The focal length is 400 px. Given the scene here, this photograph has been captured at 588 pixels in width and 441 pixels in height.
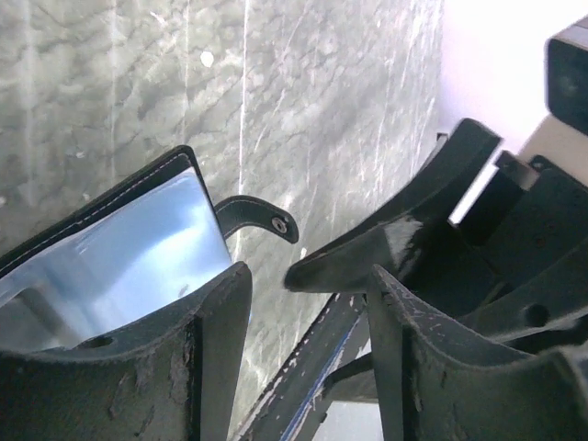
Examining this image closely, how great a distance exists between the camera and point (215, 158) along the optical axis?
205 mm

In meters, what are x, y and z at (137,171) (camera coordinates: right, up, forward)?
(-0.064, 0.020, 0.167)

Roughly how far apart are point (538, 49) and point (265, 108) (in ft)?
1.708

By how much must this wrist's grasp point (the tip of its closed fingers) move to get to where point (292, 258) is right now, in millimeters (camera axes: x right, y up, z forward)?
(-6, -10, 144)

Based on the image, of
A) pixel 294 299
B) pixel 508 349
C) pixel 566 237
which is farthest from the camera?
pixel 294 299

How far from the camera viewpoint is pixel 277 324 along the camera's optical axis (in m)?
0.290

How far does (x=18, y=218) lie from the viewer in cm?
13.3

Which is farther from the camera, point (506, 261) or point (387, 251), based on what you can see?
point (387, 251)

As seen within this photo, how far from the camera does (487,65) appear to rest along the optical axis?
0.594 meters

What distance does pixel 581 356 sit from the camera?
0.032 metres

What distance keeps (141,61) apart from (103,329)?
0.105 meters

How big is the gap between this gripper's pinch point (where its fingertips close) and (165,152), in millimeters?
83

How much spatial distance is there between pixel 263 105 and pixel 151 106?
78mm

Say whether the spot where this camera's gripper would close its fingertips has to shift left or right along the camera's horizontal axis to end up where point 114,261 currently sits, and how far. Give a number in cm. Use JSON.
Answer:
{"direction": "left", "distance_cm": 7.1}

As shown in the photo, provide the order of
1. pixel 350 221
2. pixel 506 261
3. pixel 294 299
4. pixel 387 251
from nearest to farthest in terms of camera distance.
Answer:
pixel 506 261, pixel 387 251, pixel 294 299, pixel 350 221

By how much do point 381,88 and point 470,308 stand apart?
26.9 cm

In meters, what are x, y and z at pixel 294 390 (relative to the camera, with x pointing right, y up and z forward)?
(0.001, -0.142, 0.332)

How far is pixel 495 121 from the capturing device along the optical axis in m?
0.632

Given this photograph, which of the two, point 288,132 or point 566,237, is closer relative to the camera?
point 566,237

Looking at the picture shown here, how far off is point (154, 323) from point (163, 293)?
8.8cm

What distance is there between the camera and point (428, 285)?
0.665ft

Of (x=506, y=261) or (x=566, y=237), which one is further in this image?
(x=506, y=261)

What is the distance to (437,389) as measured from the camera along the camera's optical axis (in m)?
0.055

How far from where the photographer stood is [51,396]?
47 millimetres

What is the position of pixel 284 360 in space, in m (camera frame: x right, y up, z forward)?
(-0.007, -0.109, 0.309)

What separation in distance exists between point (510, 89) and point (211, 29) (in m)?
0.566

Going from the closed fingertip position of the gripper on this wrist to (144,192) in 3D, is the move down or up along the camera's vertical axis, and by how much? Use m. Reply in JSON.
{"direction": "up", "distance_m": 0.029}
